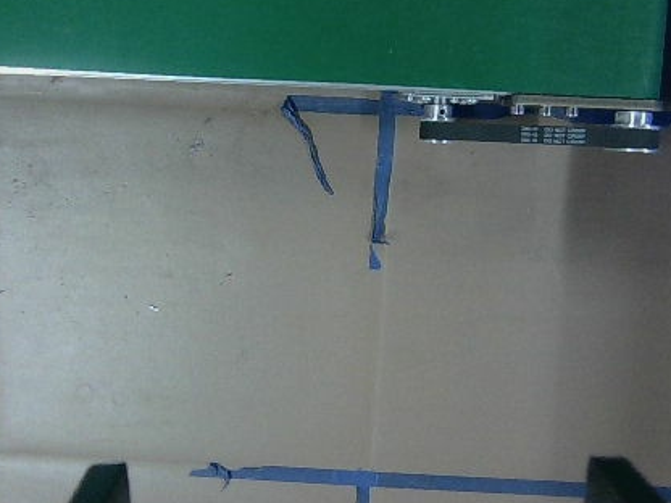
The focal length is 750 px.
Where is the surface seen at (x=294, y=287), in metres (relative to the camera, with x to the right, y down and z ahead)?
(-0.026, 0.023, 0.478)

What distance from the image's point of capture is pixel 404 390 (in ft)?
1.609

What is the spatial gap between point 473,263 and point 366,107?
4.68 inches

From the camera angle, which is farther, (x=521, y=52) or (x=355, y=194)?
(x=355, y=194)

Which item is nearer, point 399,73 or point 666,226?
point 399,73

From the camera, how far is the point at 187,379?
486 millimetres

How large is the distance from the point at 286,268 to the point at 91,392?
0.151 metres

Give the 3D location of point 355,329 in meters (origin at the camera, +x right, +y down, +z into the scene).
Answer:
(0.013, 0.050, 0.483)

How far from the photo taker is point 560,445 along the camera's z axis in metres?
0.498

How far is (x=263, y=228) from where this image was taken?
1.547 ft

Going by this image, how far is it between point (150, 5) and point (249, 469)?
11.68 inches

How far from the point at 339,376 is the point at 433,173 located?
0.143 meters

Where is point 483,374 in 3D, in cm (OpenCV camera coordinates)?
(9.4, 7.8, 49.0)

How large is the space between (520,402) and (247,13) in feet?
0.969

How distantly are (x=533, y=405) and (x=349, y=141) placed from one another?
0.206 meters

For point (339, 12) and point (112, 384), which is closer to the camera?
point (339, 12)

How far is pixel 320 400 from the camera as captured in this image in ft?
1.608

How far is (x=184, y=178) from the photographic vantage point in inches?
18.31

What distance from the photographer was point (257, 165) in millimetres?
465

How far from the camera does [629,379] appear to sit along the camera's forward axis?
49.2 centimetres

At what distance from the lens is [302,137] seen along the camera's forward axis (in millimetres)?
463
